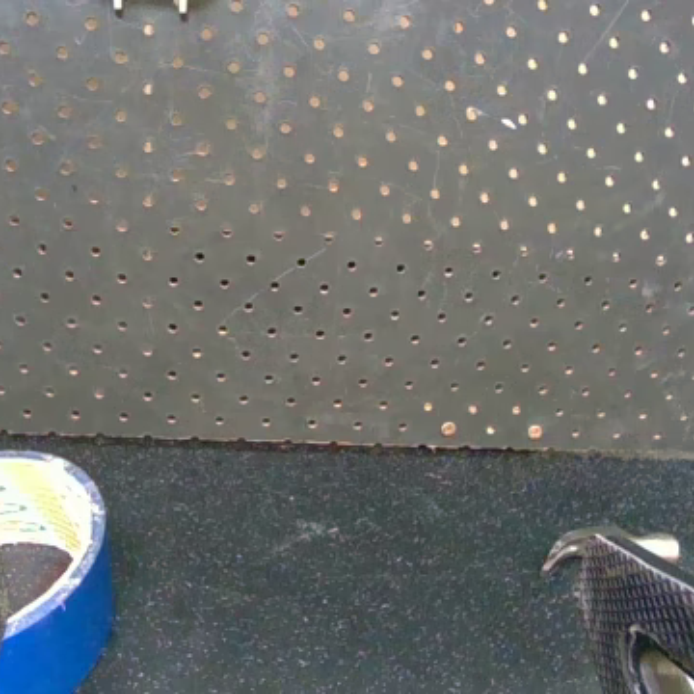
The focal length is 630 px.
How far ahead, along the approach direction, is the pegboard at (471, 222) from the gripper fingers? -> 23.9 centimetres.
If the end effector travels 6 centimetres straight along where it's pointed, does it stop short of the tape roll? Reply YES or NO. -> YES.
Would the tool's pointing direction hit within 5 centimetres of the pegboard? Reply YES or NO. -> NO.
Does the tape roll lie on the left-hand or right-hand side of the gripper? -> Left.
